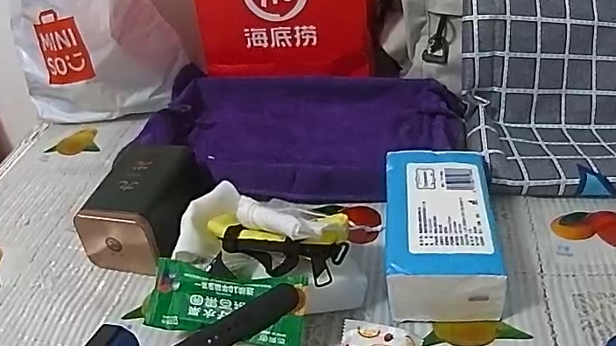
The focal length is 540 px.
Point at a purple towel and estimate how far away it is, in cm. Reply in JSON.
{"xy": [295, 139], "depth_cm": 63.2}
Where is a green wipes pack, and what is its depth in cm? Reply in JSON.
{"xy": [187, 298], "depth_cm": 38.5}
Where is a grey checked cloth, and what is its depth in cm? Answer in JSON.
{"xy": [562, 37], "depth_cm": 60.2}
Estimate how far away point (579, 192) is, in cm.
52.8
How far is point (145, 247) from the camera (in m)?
0.44
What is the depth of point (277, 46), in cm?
68.6
